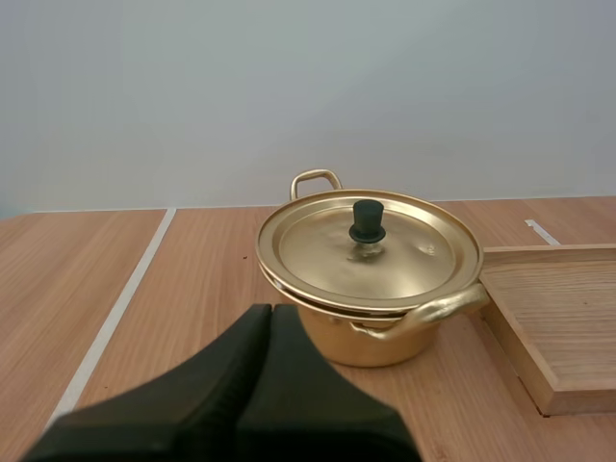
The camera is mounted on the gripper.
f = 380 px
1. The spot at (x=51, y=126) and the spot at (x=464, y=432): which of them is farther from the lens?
spot at (x=51, y=126)
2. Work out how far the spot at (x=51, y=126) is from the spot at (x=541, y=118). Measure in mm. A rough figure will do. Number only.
584
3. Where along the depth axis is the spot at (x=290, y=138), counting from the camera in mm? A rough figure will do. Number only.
451
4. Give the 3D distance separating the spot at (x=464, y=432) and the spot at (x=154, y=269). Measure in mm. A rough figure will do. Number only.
308
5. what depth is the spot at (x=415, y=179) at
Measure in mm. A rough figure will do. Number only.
488
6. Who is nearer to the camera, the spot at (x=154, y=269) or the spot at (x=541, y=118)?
spot at (x=154, y=269)
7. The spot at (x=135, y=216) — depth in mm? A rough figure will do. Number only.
474
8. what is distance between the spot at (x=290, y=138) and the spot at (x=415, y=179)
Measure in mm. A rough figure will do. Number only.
171
